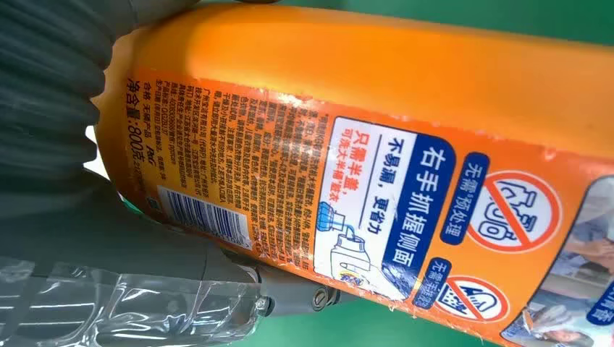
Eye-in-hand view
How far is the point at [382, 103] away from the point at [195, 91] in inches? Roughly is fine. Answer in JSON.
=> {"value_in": 2}
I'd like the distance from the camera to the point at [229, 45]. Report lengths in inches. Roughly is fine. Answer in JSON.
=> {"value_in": 3}
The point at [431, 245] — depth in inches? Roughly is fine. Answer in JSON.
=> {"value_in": 3}
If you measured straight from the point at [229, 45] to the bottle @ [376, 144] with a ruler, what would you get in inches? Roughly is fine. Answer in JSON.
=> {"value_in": 2}
